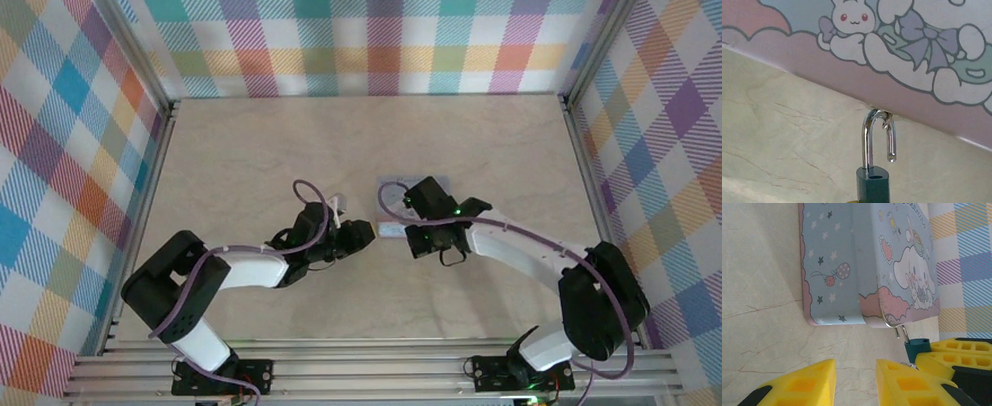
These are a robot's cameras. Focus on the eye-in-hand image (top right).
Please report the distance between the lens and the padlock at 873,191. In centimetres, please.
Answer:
About 8.1 cm.
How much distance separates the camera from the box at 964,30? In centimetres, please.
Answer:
It's 8.1 cm away.
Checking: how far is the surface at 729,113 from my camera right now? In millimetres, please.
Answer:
That's 170 mm.
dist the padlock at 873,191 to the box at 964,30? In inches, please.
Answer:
About 2.3 in apart.
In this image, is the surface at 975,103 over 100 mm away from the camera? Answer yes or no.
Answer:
no
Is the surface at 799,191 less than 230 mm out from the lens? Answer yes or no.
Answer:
yes
